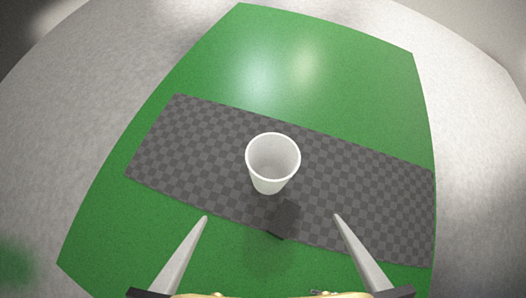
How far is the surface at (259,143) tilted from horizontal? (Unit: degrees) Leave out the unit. 82
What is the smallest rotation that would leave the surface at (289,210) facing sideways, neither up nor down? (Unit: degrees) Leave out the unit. 90
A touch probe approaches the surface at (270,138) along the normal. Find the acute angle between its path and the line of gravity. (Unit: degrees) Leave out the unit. 82
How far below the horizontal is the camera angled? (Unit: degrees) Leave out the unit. 60
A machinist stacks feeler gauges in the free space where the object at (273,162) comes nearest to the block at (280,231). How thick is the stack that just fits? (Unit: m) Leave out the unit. 0.017
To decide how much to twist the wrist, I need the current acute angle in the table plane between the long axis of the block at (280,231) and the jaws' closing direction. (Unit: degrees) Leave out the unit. 61
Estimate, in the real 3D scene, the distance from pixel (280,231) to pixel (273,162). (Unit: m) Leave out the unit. 0.126
